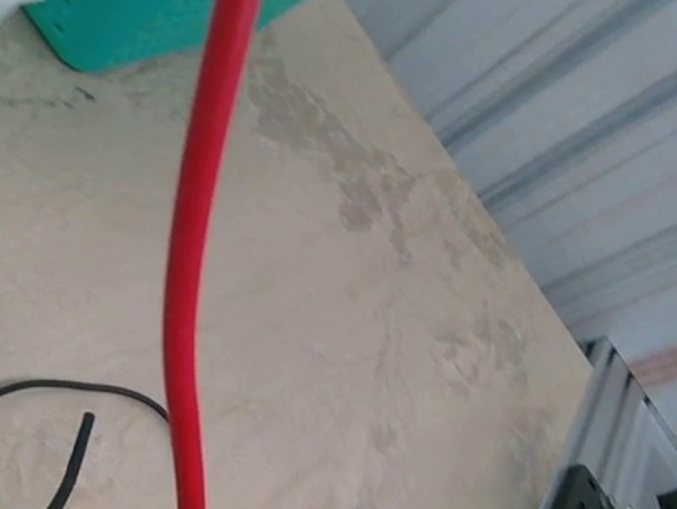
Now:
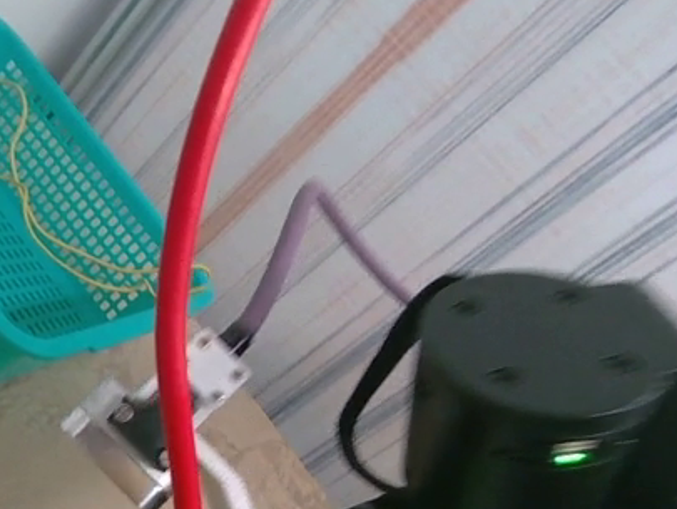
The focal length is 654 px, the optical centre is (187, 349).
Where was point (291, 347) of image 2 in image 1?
[475, 54]
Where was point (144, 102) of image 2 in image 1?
out of view
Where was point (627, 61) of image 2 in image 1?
out of view
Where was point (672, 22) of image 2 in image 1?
out of view
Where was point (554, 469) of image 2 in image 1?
out of view
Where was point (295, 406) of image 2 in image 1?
[471, 132]
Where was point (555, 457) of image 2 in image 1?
out of view
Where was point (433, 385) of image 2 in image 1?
moved
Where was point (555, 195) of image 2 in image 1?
out of view
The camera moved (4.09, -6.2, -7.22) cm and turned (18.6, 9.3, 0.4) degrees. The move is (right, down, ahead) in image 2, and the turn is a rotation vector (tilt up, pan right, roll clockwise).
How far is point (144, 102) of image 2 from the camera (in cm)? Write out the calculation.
Match in image 1: out of view, so can't triangulate
Depth ≈ 81.1 cm
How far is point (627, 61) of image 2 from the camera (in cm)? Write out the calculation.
Match in image 1: out of view, so can't triangulate
Depth ≈ 58.3 cm
